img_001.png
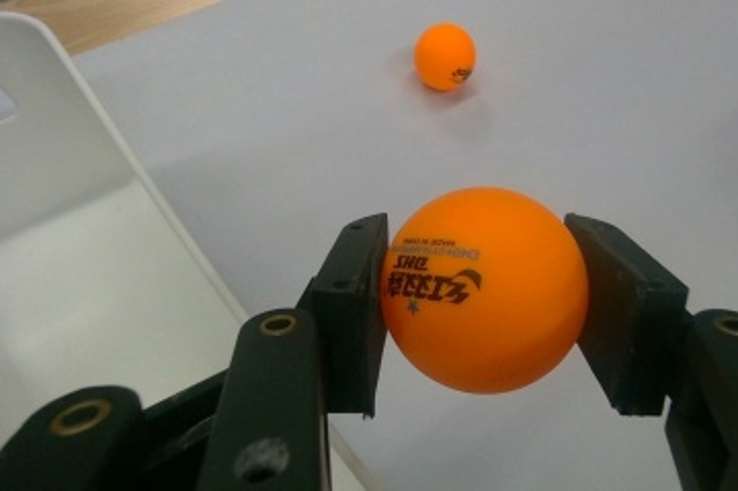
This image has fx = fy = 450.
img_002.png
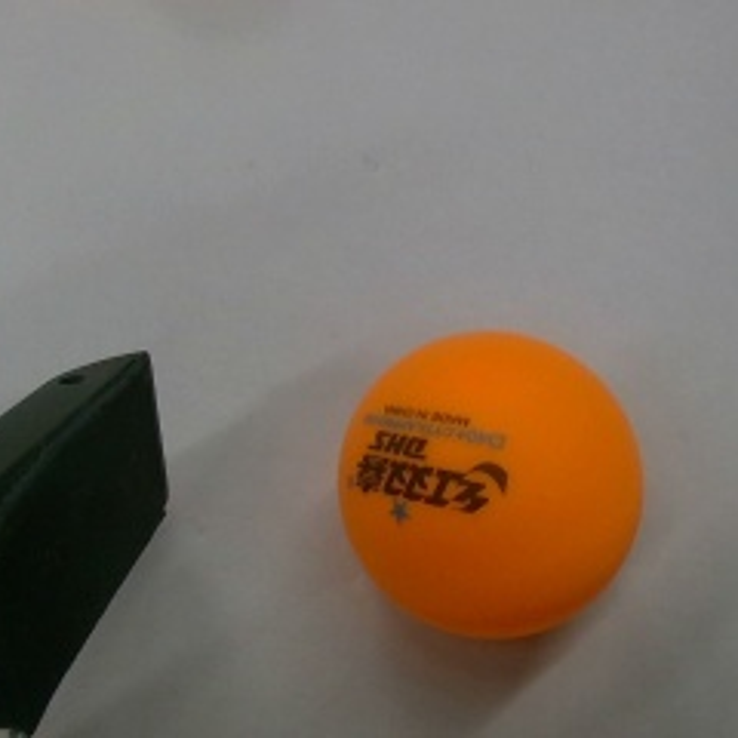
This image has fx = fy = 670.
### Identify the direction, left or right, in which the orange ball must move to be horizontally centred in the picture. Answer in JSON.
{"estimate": "left"}

